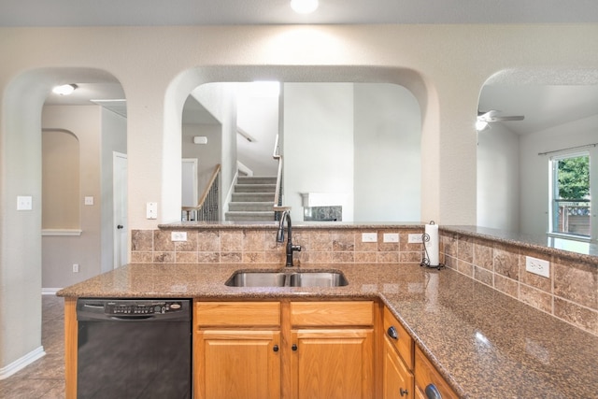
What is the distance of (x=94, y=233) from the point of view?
4.02 m

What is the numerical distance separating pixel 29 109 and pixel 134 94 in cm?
98

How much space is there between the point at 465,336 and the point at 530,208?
6.35 metres

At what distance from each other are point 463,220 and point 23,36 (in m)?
3.36

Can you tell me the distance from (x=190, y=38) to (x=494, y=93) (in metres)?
4.99

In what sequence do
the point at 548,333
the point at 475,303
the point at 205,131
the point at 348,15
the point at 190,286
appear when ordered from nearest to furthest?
the point at 548,333, the point at 475,303, the point at 190,286, the point at 348,15, the point at 205,131

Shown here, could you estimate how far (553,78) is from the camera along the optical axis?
7.18ft

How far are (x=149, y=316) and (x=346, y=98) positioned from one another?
459 centimetres

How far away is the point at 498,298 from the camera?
131 centimetres

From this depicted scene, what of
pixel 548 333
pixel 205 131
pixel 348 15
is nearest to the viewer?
pixel 548 333

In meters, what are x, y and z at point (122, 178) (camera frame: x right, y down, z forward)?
(-2.67, -0.31, 4.46)

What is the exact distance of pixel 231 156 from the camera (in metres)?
6.02

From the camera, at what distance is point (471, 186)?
2068mm

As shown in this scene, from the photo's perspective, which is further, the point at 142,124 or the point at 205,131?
the point at 205,131

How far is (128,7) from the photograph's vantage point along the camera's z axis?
6.14ft

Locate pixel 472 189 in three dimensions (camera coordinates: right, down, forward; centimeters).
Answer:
(122, -7, 207)

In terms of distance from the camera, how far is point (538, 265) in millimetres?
1191

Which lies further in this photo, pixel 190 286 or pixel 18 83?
pixel 18 83

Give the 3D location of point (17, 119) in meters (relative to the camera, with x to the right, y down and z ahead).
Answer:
(-2.11, -0.60, 2.21)

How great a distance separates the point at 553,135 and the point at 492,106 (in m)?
1.19

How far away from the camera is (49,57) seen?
207cm

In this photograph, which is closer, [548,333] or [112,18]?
[548,333]

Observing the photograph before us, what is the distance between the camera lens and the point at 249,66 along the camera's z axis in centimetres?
211
